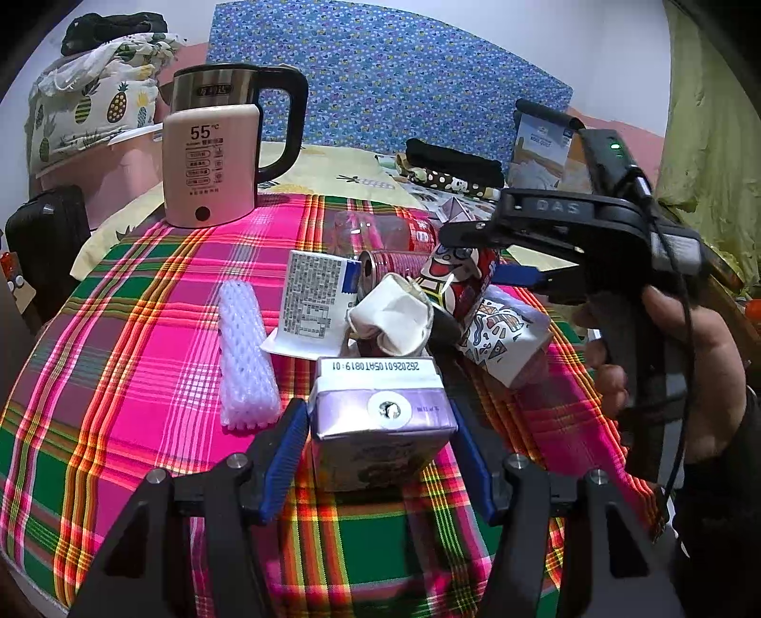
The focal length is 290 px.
(1) Which of the two gets the larger horizontal pixel coordinate, the crumpled white cup or the electric kettle?
Solution: the crumpled white cup
(2) If the electric kettle slid into the crumpled white cup, which way would the crumpled white cup get knocked from the camera's view, right or left?
Solution: right
(3) Reading the image line by line, starting at the top like a page of text, which of the crumpled white cup or the electric kettle comes later?
Solution: the crumpled white cup
